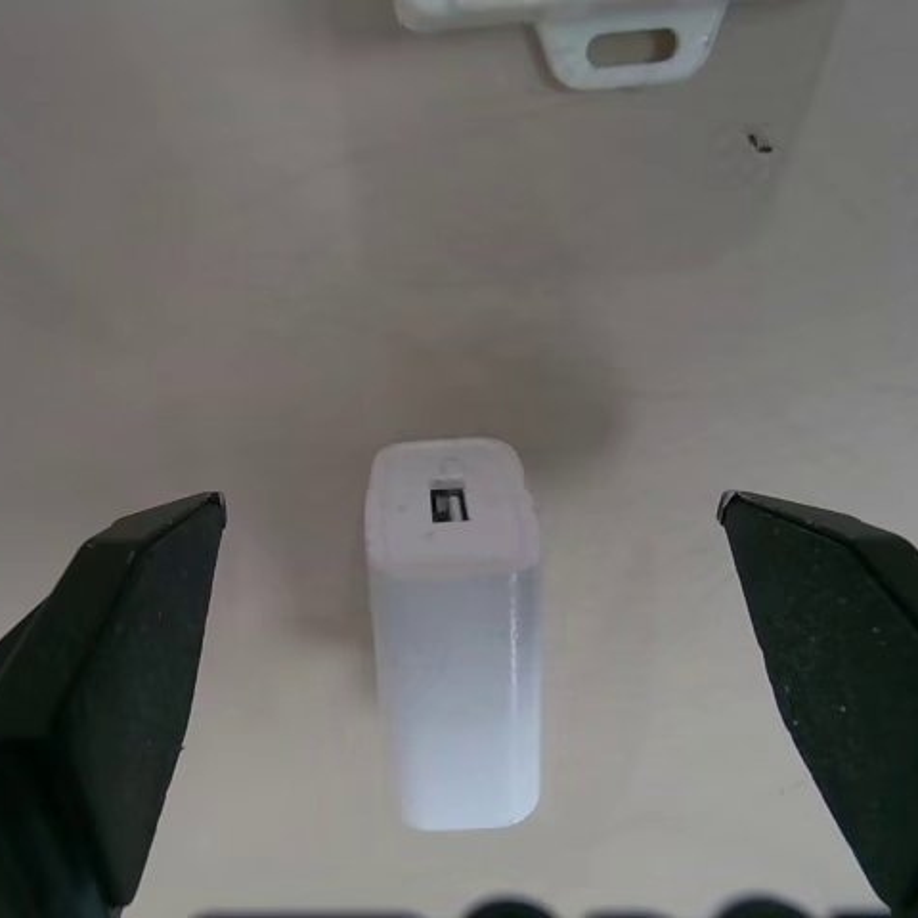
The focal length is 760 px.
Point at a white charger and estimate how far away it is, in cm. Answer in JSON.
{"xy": [454, 653], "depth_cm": 9.7}
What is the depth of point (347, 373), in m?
0.12
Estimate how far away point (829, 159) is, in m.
0.10
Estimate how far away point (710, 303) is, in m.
0.11
